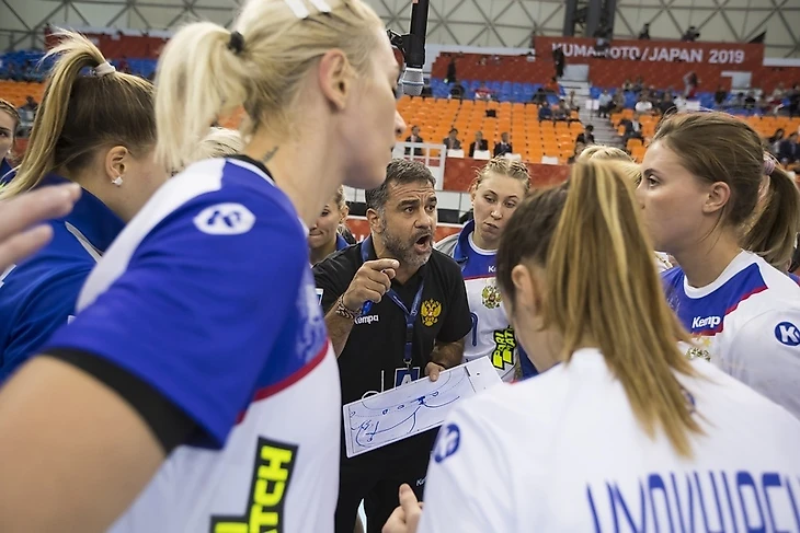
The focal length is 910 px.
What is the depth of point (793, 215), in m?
1.884
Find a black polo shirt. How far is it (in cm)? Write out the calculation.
Position in the image: (389, 321)
Opposite edges: (339, 357), (463, 278)
Size in pixels = sqrt((463 - 339)^2 + (357 - 278)^2) = 147 px
Actual size ≈ 34.0 cm
Distance from the camera = focal length * actual size / size in pixels = 910 * 34.0 / 147 = 210.5 cm
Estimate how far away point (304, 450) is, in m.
1.132
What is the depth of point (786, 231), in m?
1.893
